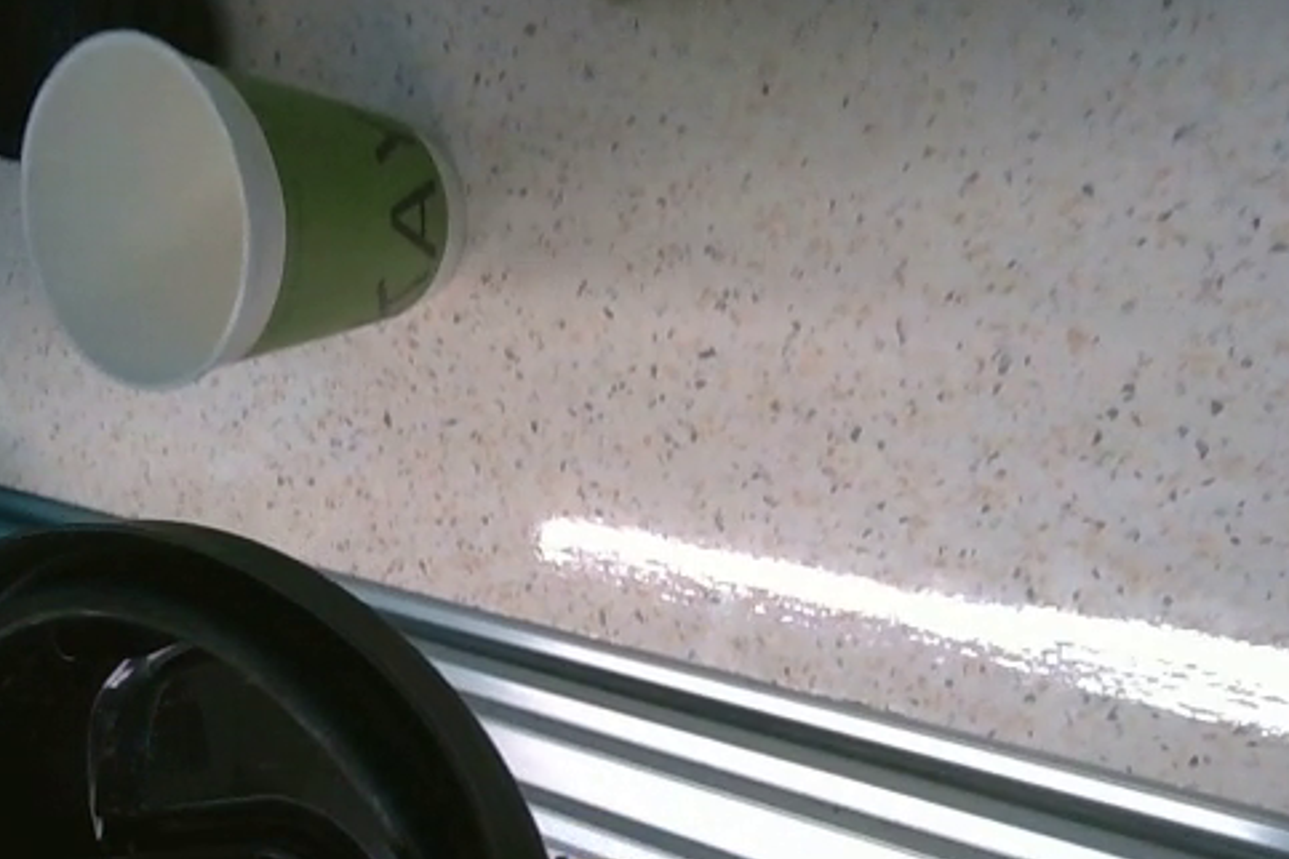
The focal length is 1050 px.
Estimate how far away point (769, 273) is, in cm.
28.9
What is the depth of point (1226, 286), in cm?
23.3
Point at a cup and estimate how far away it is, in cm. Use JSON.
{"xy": [148, 249], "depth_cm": 28.9}
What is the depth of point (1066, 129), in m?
0.24
